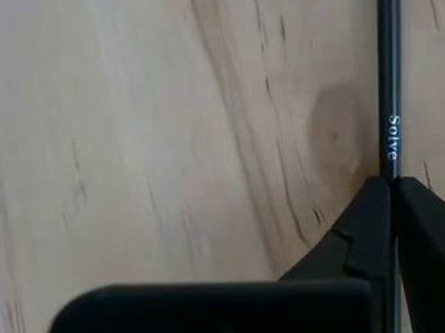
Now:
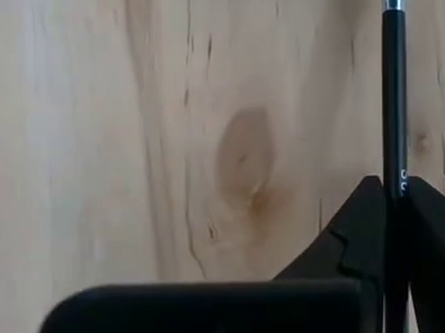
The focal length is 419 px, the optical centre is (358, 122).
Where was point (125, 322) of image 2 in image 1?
on the gripper
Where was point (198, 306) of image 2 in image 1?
on the gripper
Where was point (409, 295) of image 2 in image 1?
on the gripper
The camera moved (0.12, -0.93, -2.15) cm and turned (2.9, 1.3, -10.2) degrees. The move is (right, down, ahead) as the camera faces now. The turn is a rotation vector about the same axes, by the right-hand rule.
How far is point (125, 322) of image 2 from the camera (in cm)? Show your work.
Same point in image 1: it moves with the camera, so can't triangulate
Depth by eye ~ 3.5 cm
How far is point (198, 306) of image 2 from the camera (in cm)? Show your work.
Same point in image 1: it moves with the camera, so can't triangulate
Depth by eye ~ 3.4 cm
